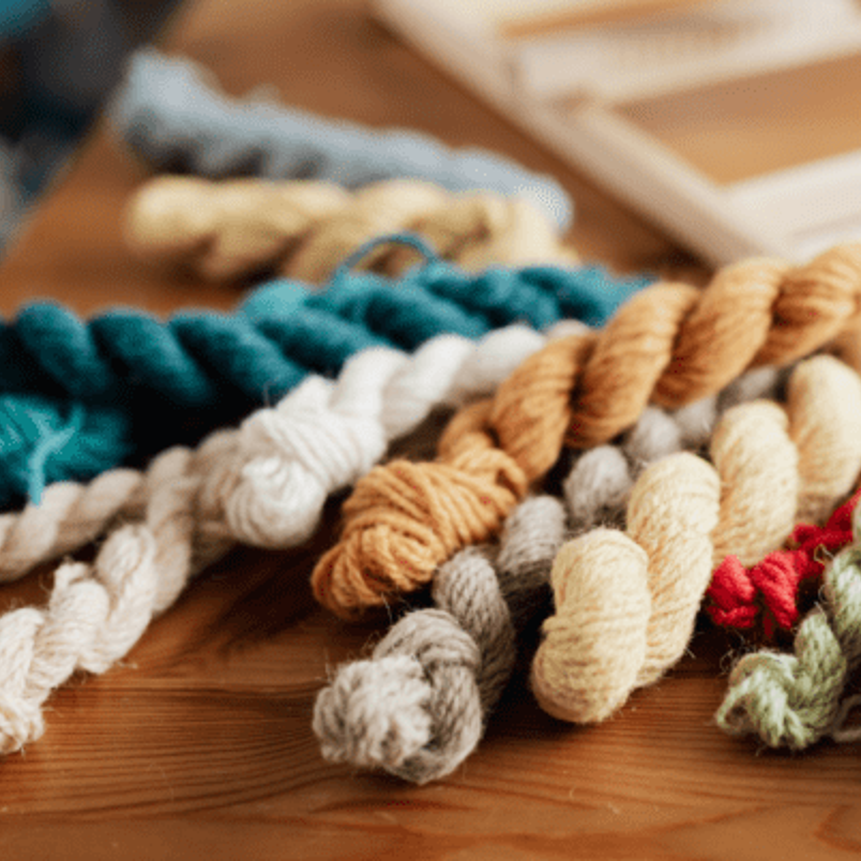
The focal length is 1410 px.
Need the closer of the golden brown yarn skein seen at (592, 408) and the grey yarn skein seen at (296, 140) to the camera. Answer: the golden brown yarn skein
Compared to the yarn skein seen at (170, 373), how much farther from the lens is the beige yarn skein seen at (326, 228)? Answer: around 8.3 centimeters
In terms of distance to the camera, which is greater: the point at (680, 532) or the point at (210, 283)? Answer: the point at (210, 283)
Which sits closer to the camera, the point at (24, 384) or the point at (699, 138), in this frame? Answer: the point at (24, 384)
What is the direct line distance between the yarn skein seen at (170, 373) and the grey yarn skein seen at (296, 140)? Answer: around 15.7 centimeters
distance from the golden brown yarn skein seen at (592, 408) to the beige yarn skein seen at (326, 228)? Answer: around 14.0 centimeters
